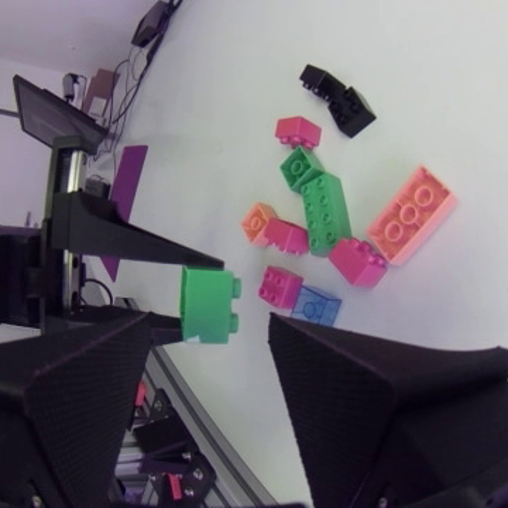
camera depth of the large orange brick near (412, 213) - 18 centimetres
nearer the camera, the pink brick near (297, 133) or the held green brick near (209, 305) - the held green brick
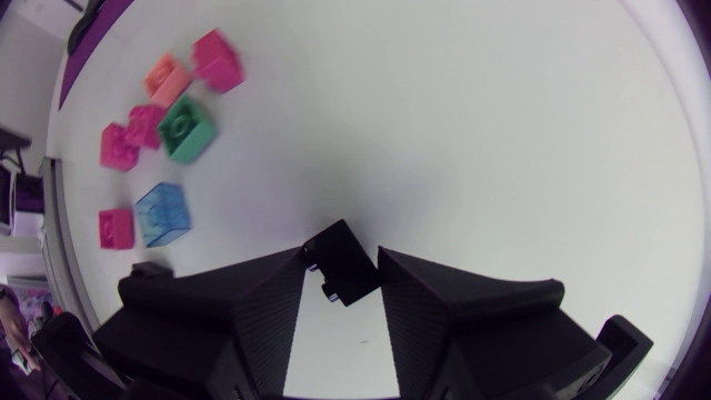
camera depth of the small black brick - 10 centimetres
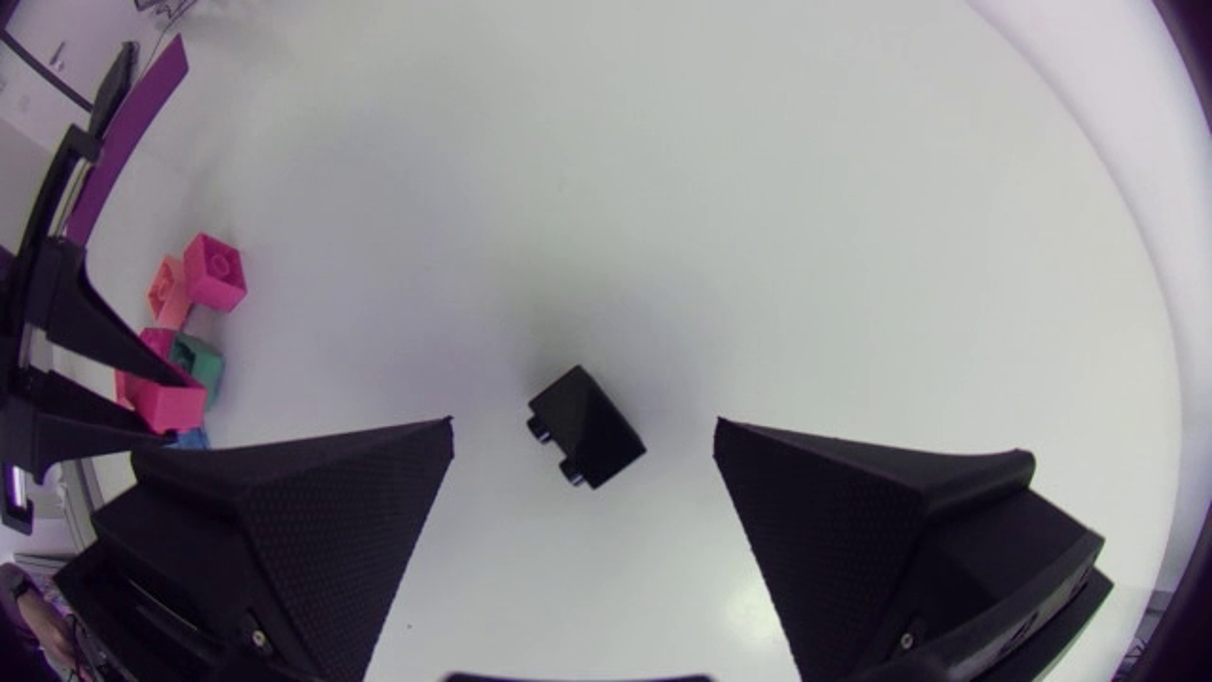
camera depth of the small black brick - 12 centimetres
